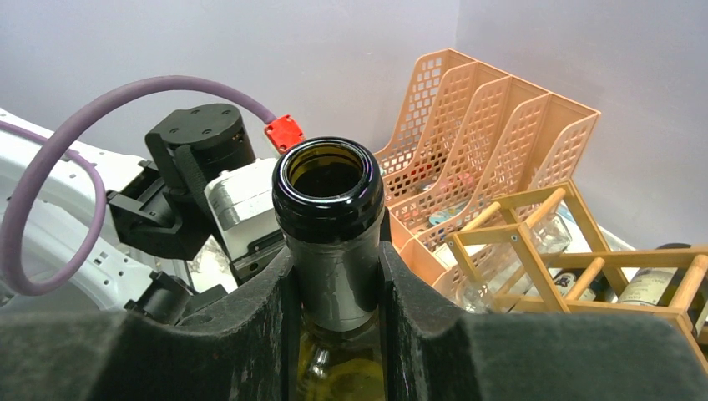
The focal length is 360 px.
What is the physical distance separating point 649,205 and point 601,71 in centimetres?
24.9

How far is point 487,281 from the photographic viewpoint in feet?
1.60

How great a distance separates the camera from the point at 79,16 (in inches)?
20.03

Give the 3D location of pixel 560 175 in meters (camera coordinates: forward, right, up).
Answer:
(0.568, 0.323, 0.042)

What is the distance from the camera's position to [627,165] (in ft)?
2.08

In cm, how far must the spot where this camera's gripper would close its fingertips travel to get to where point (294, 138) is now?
8.5

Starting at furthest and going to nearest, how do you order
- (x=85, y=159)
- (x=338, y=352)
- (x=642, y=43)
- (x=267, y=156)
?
(x=267, y=156) > (x=642, y=43) > (x=85, y=159) > (x=338, y=352)

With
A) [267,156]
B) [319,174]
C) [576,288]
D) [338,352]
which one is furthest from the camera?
[267,156]

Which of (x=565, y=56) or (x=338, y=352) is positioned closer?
(x=338, y=352)

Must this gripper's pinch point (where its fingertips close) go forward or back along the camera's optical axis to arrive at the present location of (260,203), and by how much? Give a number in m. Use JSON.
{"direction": "forward", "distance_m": 0.039}

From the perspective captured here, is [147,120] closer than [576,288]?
No

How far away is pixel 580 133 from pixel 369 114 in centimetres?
46.7

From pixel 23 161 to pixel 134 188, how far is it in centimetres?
9.2

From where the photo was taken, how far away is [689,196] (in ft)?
1.87

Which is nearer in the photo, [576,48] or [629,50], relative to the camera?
[629,50]

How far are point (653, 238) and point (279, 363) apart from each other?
778 mm

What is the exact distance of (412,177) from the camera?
77.2 cm

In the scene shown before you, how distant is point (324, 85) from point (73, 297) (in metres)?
0.60

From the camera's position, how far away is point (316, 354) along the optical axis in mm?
133

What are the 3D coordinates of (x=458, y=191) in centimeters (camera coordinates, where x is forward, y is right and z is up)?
(74.3, 21.1, 2.3)

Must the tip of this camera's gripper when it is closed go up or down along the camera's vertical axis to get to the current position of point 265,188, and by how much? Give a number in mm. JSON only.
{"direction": "up", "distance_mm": 26}

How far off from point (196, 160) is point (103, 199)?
0.12 metres

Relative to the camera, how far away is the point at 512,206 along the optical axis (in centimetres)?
53.2

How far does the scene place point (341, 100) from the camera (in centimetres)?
80.7

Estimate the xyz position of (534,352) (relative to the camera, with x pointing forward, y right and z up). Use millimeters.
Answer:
(32, 16, -13)

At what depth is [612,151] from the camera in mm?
647

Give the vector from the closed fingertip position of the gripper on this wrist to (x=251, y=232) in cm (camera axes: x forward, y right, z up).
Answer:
(5.4, -5.3, 0.2)
